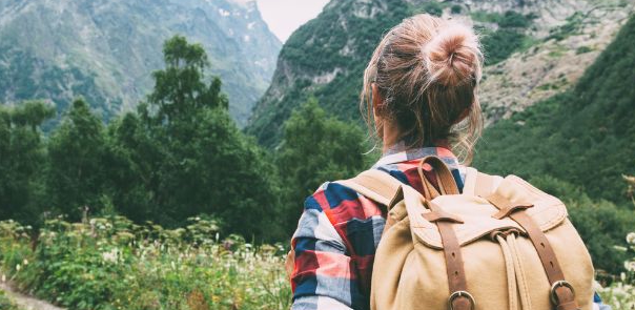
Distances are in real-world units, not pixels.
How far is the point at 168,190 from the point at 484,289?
76.9 ft

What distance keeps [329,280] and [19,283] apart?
32.0 feet

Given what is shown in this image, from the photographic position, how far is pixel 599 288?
2.82 metres

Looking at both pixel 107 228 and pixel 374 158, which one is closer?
pixel 107 228

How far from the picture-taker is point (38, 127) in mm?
36941

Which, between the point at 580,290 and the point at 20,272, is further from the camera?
the point at 20,272

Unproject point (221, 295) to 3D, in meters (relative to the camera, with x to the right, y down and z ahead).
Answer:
(-1.17, 1.71, 5.93)

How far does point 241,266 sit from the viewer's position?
6.85 metres

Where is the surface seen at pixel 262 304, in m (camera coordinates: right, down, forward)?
(-0.60, 1.62, 5.32)

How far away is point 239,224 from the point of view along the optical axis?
2341 cm

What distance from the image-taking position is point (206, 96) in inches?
973

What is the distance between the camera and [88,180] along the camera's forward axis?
75.7ft

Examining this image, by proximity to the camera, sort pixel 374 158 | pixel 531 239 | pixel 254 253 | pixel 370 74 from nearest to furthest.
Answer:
pixel 531 239 → pixel 370 74 → pixel 254 253 → pixel 374 158

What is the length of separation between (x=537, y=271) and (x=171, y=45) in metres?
24.0

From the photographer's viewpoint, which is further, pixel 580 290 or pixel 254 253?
pixel 254 253

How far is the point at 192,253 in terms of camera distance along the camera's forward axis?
25.0 feet

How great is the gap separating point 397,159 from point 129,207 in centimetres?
2221

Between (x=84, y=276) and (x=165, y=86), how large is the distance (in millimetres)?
17214

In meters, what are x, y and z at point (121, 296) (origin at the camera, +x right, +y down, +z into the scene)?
(-2.86, 2.07, 7.07)

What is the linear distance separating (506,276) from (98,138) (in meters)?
25.4

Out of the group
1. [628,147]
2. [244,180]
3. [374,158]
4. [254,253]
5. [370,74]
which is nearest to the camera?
[370,74]

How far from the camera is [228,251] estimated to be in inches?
294

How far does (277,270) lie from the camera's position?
6039mm
